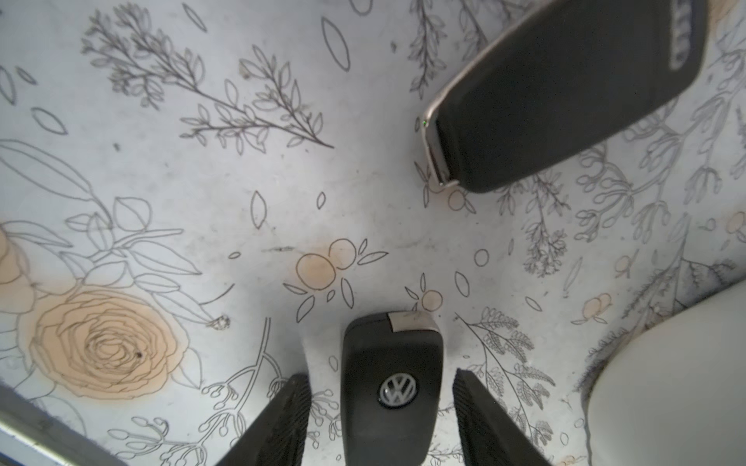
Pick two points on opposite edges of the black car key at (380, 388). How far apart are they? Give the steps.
Actual size ≈ 3.4 cm
Edge pixels: (341, 388), (440, 388)
Apparent size = 440 − 341 = 99 px
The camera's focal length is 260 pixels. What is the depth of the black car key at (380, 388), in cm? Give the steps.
Distance = focal length × actual size / apparent size = 260 × 3.4 / 99 = 8.9 cm
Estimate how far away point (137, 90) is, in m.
0.063
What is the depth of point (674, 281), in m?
0.116
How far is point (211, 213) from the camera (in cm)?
7.4
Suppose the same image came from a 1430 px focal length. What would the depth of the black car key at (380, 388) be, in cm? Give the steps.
Distance = focal length × actual size / apparent size = 1430 × 3.4 / 99 = 49.1 cm
